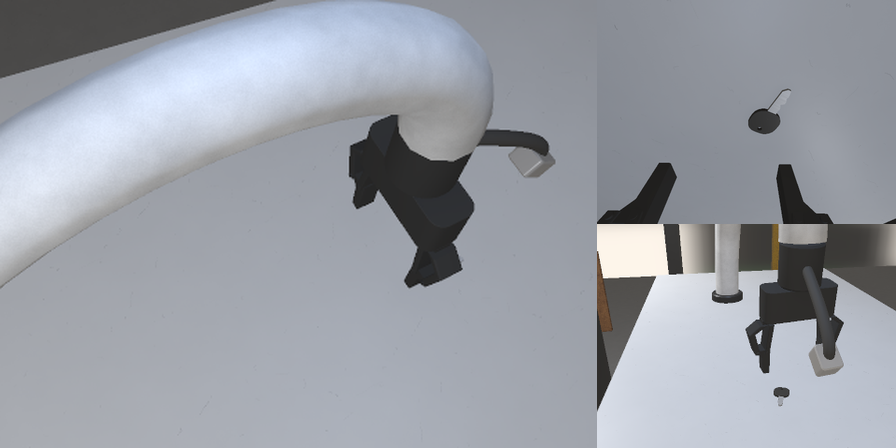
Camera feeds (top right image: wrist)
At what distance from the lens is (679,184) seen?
21.0cm

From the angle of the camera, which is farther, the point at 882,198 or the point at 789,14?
the point at 882,198

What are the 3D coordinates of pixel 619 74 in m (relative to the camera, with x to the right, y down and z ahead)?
(-0.087, -0.026, 0.107)

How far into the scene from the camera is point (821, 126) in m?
0.134

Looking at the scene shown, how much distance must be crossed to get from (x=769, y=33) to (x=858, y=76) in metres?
0.066

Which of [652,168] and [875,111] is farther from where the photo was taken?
[652,168]

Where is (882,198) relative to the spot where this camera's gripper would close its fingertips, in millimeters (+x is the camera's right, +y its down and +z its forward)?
(209, 71, 88)

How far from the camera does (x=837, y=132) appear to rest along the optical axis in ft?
0.453

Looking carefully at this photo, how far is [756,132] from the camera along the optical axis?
0.136 meters

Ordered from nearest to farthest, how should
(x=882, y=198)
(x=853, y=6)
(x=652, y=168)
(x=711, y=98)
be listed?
(x=853, y=6) < (x=711, y=98) < (x=652, y=168) < (x=882, y=198)

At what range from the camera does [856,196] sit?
0.719ft

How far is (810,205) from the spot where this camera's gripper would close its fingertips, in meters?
0.189

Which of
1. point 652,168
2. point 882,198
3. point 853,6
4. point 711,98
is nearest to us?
point 853,6

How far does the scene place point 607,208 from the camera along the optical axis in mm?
274

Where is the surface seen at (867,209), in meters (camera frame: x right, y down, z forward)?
(0.191, 0.153, 0.248)

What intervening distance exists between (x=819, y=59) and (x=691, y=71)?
0.269 feet

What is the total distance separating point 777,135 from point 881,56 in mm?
90

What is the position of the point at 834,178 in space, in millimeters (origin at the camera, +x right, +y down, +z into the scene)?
(106, 80, 189)

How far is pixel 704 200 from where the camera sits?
0.799ft

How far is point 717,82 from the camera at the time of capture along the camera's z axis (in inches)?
4.28

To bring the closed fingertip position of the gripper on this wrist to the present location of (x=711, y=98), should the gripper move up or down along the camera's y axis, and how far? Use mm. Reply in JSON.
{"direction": "up", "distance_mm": 60}

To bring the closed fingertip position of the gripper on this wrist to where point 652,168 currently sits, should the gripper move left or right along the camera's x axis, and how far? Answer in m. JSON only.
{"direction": "left", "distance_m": 0.093}

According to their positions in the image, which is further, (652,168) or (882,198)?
(882,198)

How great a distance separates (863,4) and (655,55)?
118 mm

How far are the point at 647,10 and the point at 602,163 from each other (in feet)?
0.614

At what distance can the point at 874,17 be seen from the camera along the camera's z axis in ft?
0.269

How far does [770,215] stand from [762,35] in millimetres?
300
